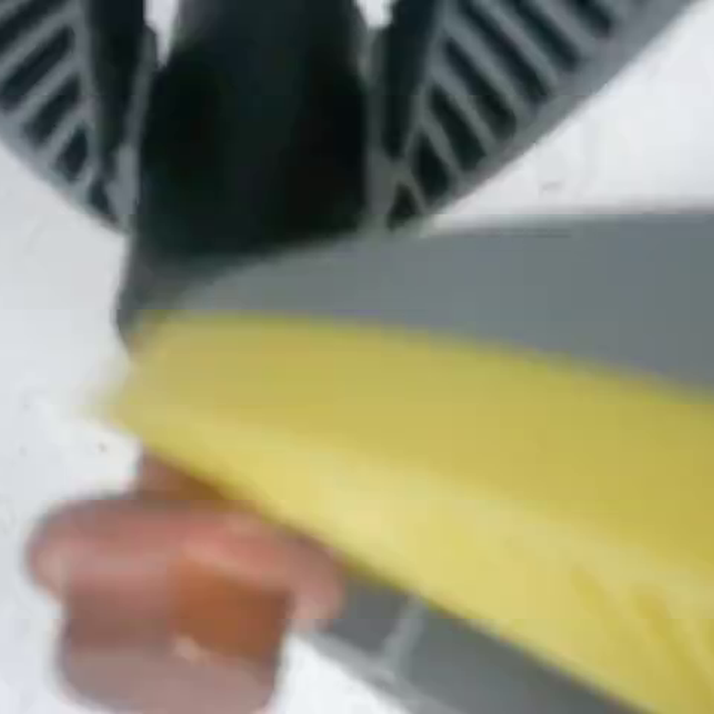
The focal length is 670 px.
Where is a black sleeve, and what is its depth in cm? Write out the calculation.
Position in the image: (249, 103)
Endpoints: (141, 162), (364, 168)
Apparent size = √((364 − 141)² + (168 − 162)²) = 223 px
Real size ≈ 2.8 cm
Depth = focal length × real size / apparent size = 670 × 2.8 / 223 = 8.4 cm
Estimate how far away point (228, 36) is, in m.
0.09
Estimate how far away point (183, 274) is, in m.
0.08
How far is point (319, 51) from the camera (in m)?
0.09
